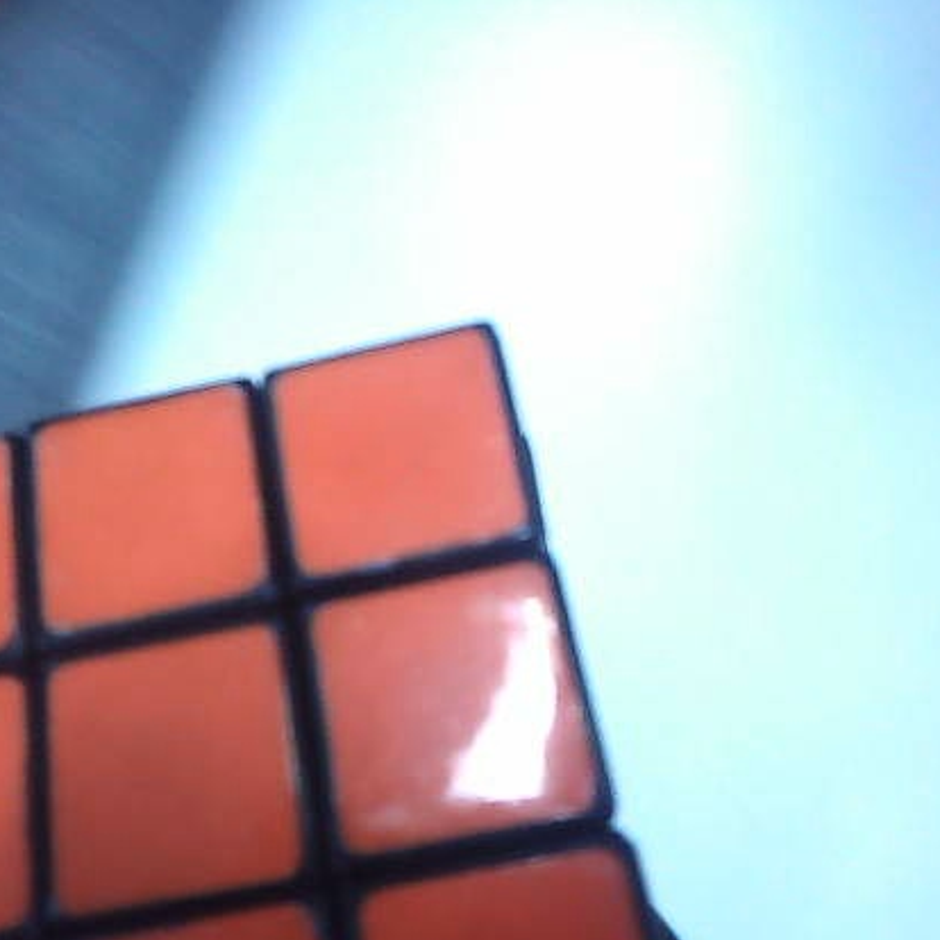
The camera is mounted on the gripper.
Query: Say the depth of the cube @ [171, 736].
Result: ~8 cm
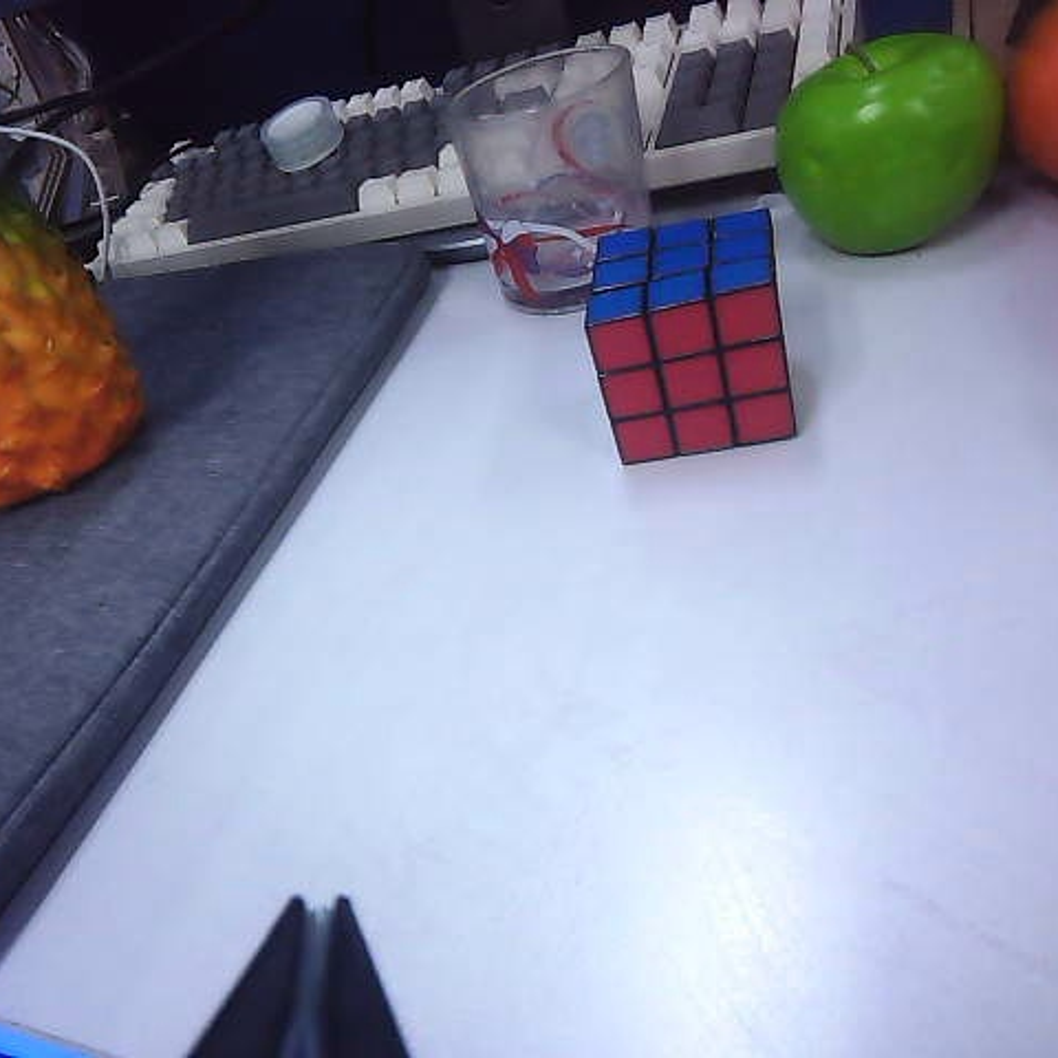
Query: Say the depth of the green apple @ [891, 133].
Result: ~37 cm
